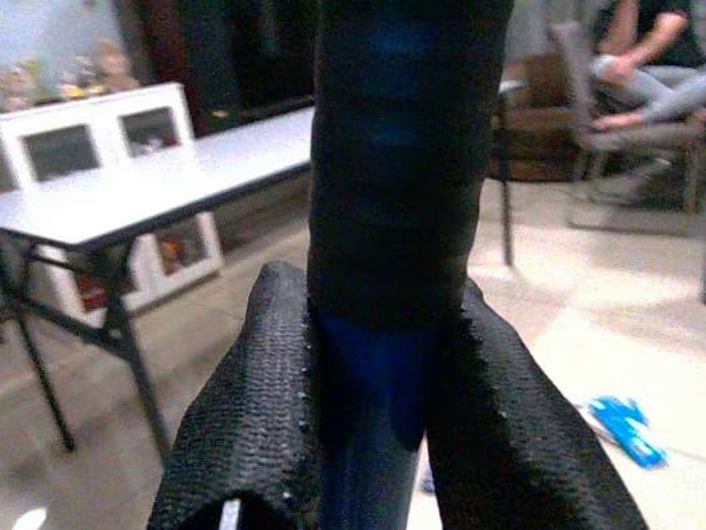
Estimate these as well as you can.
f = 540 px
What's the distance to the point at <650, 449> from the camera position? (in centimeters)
116
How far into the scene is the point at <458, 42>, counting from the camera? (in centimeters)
6
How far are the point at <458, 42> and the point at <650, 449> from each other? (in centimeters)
132
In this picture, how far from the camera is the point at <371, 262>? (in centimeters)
7
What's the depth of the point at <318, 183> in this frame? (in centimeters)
7
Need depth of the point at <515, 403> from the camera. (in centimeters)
7
